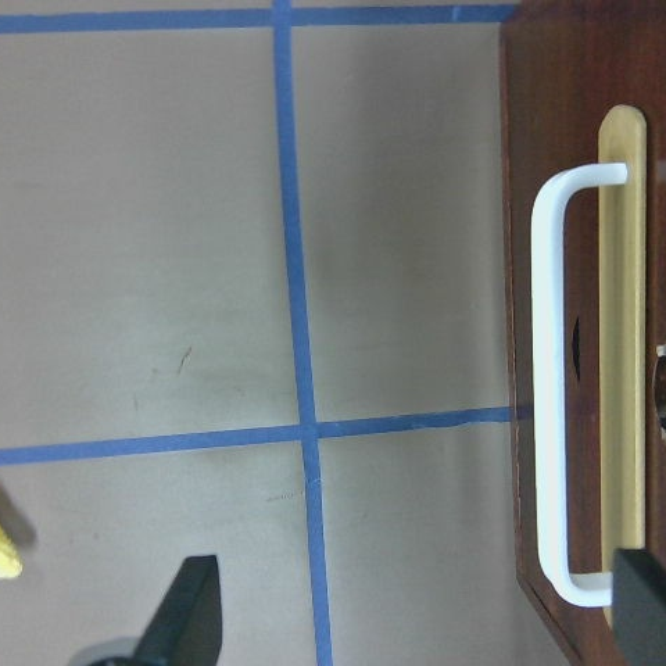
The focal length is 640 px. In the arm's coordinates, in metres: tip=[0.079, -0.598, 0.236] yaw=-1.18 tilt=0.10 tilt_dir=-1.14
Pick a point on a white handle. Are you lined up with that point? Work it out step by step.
White handle: at (587, 590)
Spot straight below the gripper: (347, 388)
Error right in the picture ≈ 0.078 m
Error up in the picture ≈ -0.049 m
Picture right, in the arm's axes = (cos(yaw), sin(yaw)) = (cos(-1.18), sin(-1.18)) = (0.381, -0.925)
Picture up, in the arm's axes = (-sin(yaw), cos(yaw)) = (0.925, 0.381)
Move = error right × picture right + error up × picture up = 0.078 × (0.381, -0.925) + (-0.049) × (0.925, 0.381) = (-0.016, -0.091) m
Goal = tip + move = (0.079, -0.598) + (-0.016, -0.091) = (0.063, -0.689) m
Length of the move = √((-0.016)² + (-0.091)²) = 0.092 m
Lined up (within 0.02 m)? 0.092 ≥ 0.02, so no
